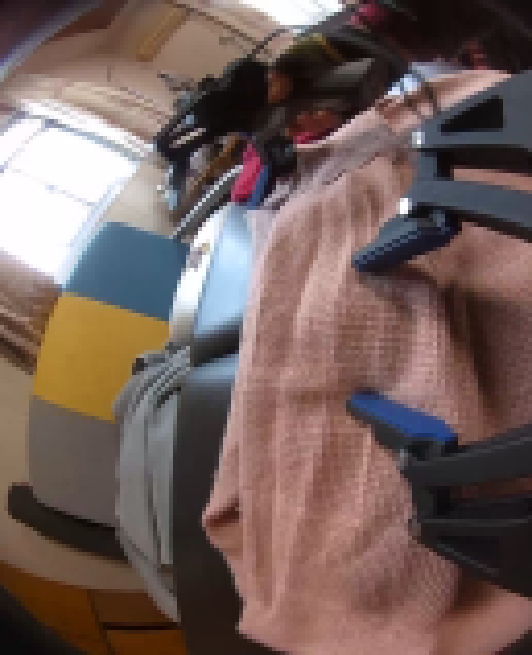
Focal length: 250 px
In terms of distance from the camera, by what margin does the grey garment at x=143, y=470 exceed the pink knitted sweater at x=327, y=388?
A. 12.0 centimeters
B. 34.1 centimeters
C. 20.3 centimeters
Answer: B
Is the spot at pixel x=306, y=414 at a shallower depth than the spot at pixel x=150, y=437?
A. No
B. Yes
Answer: B
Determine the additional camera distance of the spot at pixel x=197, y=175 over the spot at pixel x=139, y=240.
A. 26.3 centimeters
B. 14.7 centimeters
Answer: A
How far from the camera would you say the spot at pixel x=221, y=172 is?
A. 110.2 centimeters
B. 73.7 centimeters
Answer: A
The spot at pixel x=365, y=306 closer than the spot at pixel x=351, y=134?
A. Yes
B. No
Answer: A
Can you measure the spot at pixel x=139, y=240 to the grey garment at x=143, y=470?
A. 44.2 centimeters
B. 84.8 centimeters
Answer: B
